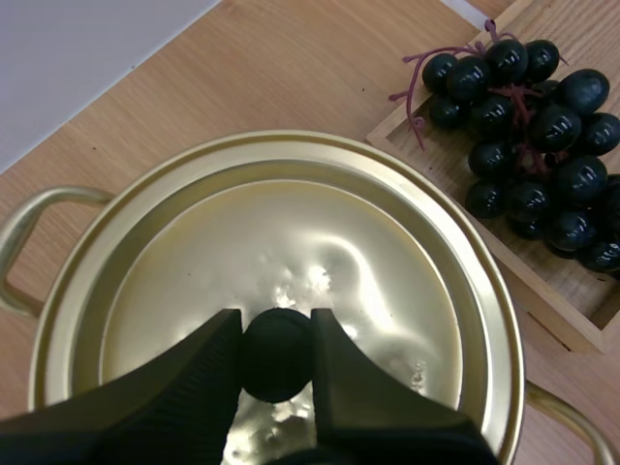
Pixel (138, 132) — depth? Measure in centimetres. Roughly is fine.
approx. 23 centimetres

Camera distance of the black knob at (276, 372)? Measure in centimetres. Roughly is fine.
approx. 12 centimetres

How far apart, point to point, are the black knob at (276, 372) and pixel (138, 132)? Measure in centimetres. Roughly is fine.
approx. 19 centimetres

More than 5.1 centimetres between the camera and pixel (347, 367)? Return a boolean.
true

